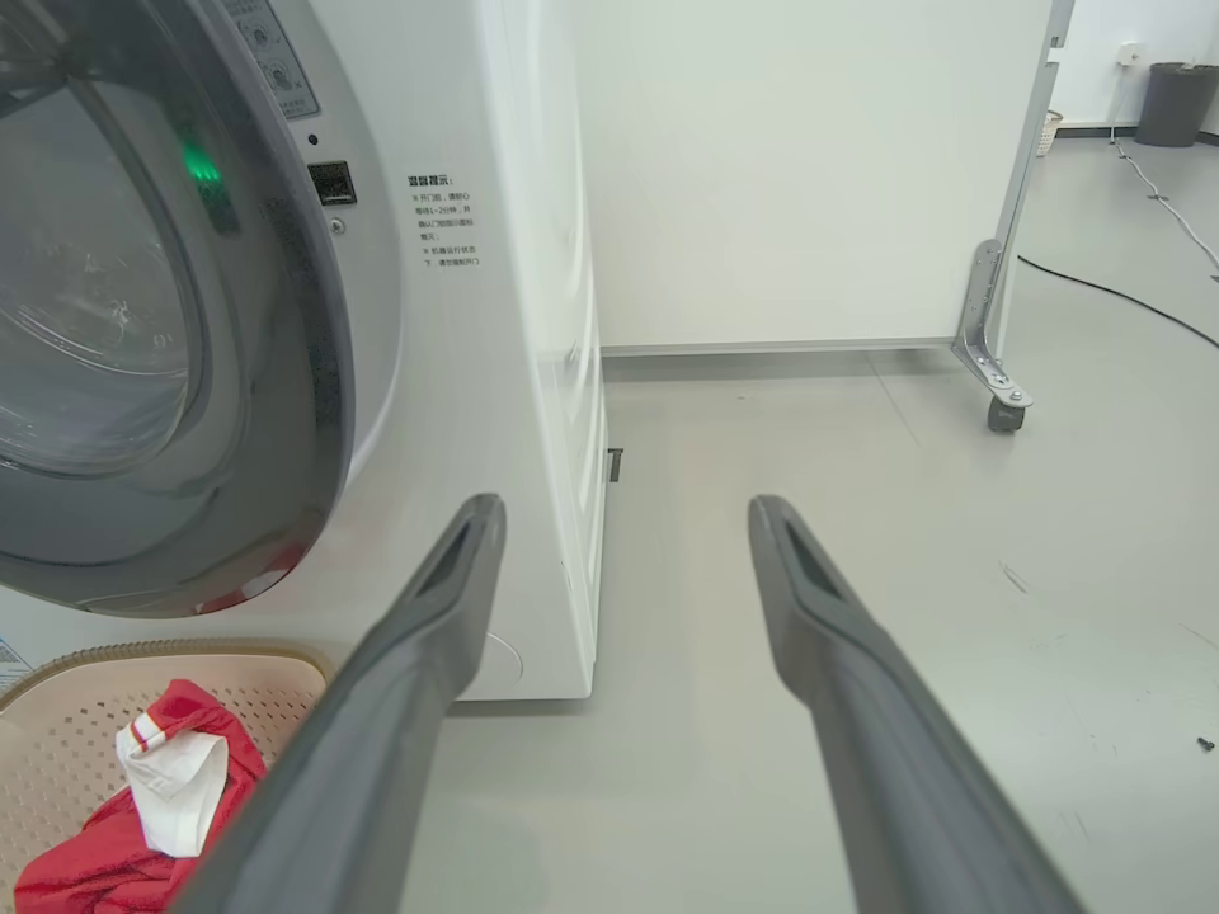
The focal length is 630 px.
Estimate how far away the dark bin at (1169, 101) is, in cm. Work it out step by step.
Actual span: about 22.3 cm
Edges: (1145, 96), (1206, 110)
Apparent span = sqrt((1206 - 1145)^2 + (110 - 96)^2) = 63 px
Depth = focal length * actual span / apparent span = 630 * 22.3 / 63 = 223.0 cm
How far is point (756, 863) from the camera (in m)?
0.455
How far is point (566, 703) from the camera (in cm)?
57.3
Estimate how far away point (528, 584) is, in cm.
45.3
